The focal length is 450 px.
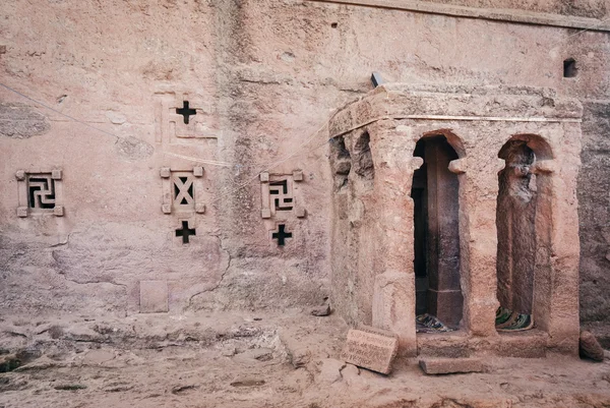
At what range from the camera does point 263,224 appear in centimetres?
491

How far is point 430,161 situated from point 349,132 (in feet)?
3.41

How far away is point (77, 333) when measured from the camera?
14.2ft

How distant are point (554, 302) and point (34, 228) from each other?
499 centimetres

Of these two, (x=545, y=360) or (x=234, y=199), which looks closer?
(x=545, y=360)

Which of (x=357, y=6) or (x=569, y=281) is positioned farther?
(x=357, y=6)

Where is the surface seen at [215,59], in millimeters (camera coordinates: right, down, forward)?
(-956, -1535, 4758)

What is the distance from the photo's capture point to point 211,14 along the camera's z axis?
471 centimetres

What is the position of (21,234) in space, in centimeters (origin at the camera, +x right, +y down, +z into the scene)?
(-278, 30, 439)

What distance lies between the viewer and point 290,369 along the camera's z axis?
12.9 ft

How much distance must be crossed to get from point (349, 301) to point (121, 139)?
2.85m

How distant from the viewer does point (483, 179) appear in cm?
390

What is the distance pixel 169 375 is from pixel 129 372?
38 centimetres

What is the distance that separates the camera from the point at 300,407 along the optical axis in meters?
3.26

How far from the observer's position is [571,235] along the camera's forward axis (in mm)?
4102

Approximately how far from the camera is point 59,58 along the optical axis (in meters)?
4.43

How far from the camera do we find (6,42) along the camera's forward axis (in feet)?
14.2

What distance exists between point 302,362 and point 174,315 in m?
1.56

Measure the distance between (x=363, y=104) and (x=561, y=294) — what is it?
2490mm

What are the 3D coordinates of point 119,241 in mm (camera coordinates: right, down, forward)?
(-1891, 383, 4562)
